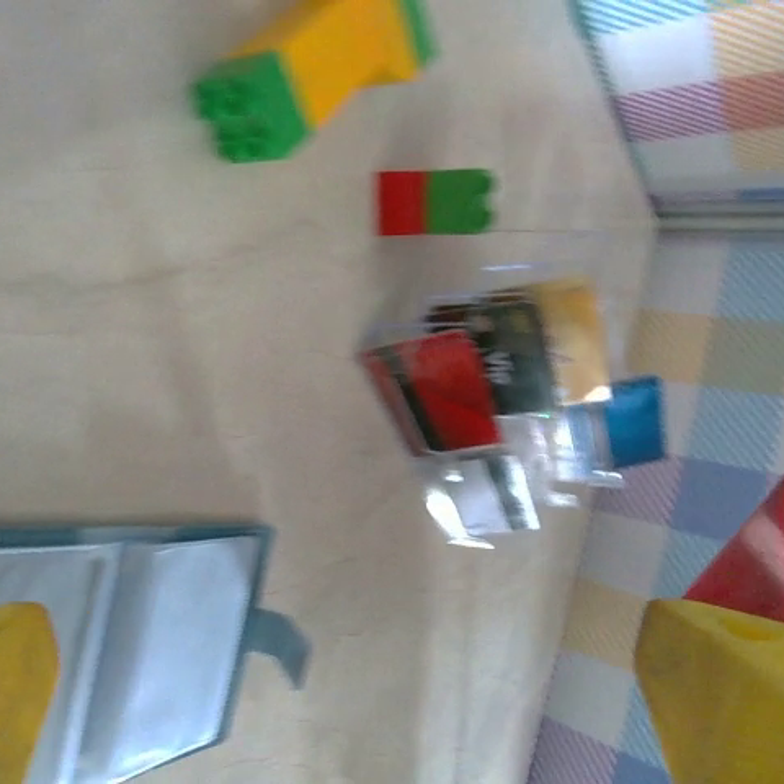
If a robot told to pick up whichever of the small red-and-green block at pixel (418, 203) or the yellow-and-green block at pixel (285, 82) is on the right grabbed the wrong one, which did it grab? the yellow-and-green block
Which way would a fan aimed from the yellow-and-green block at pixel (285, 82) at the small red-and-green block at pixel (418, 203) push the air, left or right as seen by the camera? right
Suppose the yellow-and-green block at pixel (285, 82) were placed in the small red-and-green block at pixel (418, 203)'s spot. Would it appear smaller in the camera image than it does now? yes
